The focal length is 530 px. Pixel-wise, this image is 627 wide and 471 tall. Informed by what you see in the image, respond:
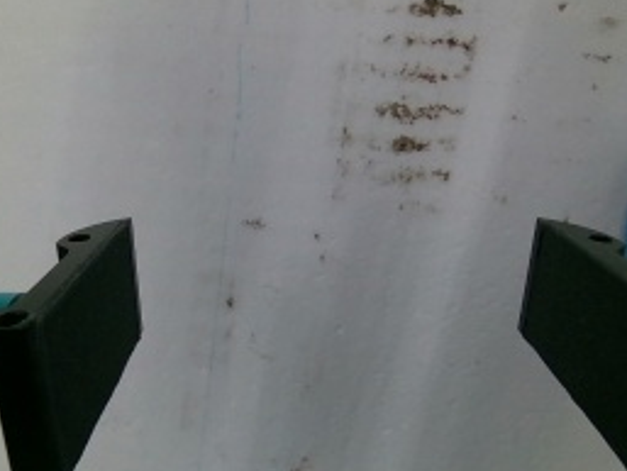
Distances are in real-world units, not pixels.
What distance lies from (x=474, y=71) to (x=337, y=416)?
5.27 inches

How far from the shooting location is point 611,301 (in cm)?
8.3

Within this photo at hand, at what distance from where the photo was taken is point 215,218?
7.73 inches

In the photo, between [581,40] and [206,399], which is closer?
[581,40]

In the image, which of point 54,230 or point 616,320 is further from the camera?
point 54,230

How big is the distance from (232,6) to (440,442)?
0.580ft

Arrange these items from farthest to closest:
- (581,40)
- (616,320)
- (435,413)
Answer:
(435,413), (581,40), (616,320)

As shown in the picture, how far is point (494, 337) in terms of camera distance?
7.62 inches

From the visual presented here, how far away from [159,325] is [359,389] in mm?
81

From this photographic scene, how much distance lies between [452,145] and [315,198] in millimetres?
51

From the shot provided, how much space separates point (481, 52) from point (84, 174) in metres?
0.150

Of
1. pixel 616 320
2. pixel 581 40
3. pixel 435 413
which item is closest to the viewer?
pixel 616 320

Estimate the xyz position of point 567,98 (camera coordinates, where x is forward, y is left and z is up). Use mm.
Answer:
(179, -83, 45)

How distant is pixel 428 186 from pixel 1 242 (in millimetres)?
168

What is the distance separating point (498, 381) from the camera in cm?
19.6

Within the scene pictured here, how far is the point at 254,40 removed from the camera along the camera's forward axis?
185 mm

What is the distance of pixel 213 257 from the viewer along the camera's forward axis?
19.9cm

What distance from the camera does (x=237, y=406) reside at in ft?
0.680

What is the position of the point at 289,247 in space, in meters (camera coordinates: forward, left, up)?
(0.195, 0.009, -0.005)

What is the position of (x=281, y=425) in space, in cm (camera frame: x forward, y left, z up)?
(20.7, 1.3, -7.5)

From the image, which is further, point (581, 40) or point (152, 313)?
point (152, 313)

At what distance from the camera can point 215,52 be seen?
0.187 m

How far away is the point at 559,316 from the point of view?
0.096 m
